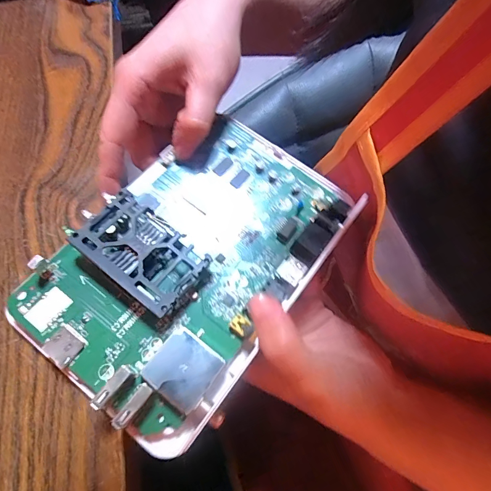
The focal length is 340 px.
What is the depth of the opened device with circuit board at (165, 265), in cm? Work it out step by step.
Edges: (280, 149), (94, 408)
Actual size ≈ 17.3 cm
Size in pixels = sqrt((280 - 94)^2 + (408 - 149)^2) = 319 px
Depth = focal length * actual size / size in pixels = 340 * 17.3 / 319 = 18.4 cm
